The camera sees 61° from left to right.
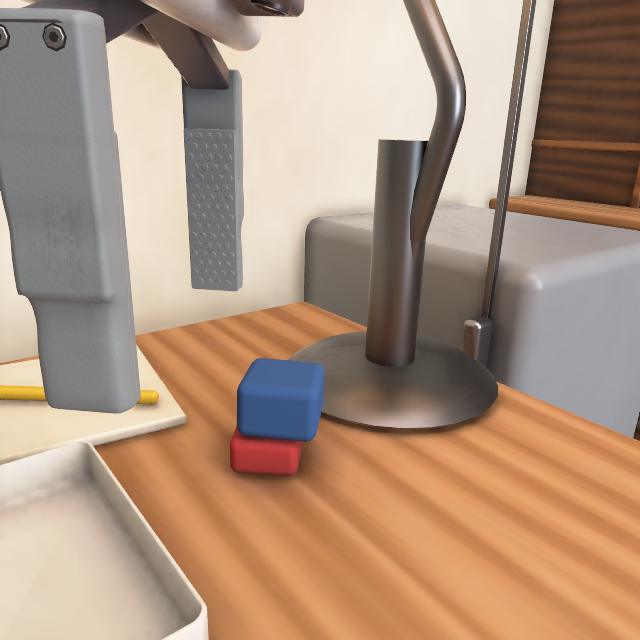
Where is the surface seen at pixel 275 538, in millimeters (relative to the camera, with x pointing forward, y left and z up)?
(403, 33, -162)

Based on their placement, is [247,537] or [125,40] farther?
[125,40]

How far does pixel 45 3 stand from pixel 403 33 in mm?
1139

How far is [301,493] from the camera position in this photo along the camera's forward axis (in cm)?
45.4

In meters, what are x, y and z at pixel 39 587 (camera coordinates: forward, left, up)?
(0.351, 0.181, -0.173)

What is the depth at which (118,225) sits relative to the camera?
0.420 ft

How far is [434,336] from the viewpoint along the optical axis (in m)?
0.875

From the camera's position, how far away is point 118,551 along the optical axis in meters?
0.382

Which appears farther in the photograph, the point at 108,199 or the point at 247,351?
the point at 247,351

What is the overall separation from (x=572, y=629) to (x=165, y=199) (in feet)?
2.608

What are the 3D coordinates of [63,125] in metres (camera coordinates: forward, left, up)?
(0.114, 0.054, 0.041)

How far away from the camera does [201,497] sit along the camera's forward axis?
445 mm

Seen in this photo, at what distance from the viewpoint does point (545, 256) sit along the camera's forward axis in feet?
2.644

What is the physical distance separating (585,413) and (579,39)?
977 millimetres

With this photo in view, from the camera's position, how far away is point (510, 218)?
1.166 meters

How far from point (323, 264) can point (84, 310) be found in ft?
3.097

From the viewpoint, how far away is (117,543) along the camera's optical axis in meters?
0.390

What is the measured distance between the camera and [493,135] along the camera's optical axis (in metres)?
1.385

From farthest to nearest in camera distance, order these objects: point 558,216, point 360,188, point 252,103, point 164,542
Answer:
point 558,216
point 360,188
point 252,103
point 164,542

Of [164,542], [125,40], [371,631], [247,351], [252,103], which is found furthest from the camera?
[252,103]

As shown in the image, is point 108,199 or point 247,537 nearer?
point 108,199

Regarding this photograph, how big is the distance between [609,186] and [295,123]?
2.800 feet

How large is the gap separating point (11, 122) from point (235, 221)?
12.6 centimetres
